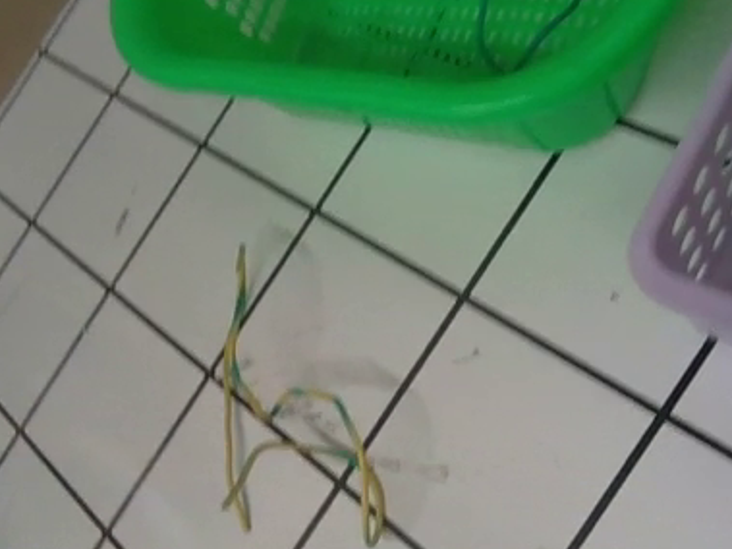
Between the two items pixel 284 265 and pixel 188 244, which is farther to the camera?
pixel 188 244

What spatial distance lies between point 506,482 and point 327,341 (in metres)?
0.112

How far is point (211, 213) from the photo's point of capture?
0.434 meters

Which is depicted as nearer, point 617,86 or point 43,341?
point 617,86

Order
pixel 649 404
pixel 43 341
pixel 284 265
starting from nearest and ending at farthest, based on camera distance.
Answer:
pixel 649 404, pixel 284 265, pixel 43 341

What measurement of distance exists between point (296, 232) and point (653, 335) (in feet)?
0.613

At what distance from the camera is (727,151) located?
0.808 ft

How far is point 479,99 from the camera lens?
255 millimetres

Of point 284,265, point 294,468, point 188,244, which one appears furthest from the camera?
point 188,244

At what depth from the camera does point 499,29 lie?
14.89 inches

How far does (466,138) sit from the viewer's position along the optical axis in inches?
14.14

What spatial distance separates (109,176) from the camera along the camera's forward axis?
19.17 inches

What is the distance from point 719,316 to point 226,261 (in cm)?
27.0

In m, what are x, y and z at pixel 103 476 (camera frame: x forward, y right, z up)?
(0.404, -0.142, -0.109)

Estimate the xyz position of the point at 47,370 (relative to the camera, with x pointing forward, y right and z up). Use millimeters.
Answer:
(454, -190, -57)

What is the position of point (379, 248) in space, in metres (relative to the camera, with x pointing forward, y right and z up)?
(0.372, 0.007, 0.012)

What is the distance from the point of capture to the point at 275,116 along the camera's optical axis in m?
0.436

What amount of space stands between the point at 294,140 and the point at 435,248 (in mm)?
114

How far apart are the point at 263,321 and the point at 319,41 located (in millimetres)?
160

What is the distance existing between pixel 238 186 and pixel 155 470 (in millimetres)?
160

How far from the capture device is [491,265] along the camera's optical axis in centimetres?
34.0

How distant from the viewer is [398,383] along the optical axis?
34.1 centimetres

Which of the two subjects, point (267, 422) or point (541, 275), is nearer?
point (541, 275)
